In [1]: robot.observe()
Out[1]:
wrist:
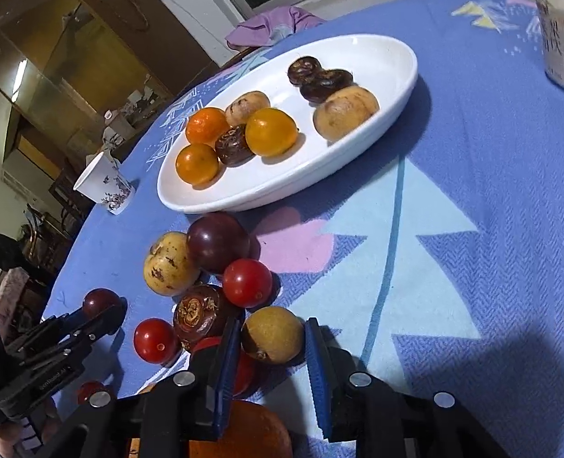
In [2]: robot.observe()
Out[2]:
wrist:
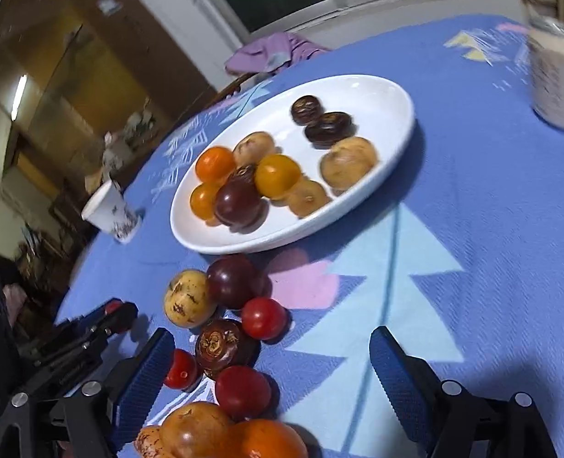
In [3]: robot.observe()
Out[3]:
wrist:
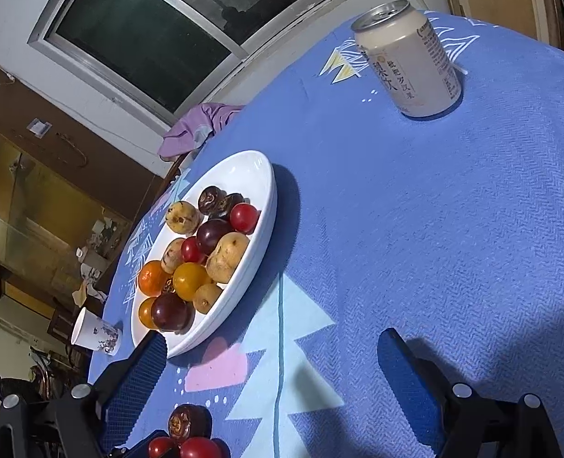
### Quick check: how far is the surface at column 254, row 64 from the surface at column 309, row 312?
131 centimetres

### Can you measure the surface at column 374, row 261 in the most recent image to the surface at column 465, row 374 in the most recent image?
9 centimetres

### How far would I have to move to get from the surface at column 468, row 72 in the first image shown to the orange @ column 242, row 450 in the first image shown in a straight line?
30 centimetres

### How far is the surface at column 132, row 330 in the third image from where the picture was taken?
29 centimetres

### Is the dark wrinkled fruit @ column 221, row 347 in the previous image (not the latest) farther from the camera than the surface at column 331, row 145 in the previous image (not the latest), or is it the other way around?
the surface at column 331, row 145 in the previous image (not the latest)

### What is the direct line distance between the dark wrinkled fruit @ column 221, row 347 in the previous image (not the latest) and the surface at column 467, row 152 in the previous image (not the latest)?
23 centimetres

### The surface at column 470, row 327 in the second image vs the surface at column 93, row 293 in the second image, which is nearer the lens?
the surface at column 470, row 327 in the second image

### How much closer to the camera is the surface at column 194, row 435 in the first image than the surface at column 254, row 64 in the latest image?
112 centimetres

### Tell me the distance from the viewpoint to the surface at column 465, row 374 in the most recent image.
10 centimetres

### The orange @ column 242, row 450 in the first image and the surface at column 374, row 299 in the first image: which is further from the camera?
the surface at column 374, row 299 in the first image

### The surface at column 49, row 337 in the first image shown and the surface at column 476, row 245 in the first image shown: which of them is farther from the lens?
the surface at column 49, row 337 in the first image shown

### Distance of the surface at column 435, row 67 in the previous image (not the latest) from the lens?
28 centimetres

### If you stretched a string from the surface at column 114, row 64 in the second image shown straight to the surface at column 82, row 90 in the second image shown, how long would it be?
36 centimetres

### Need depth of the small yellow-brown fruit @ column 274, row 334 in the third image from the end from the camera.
11 centimetres

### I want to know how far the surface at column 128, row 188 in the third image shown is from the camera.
129 centimetres

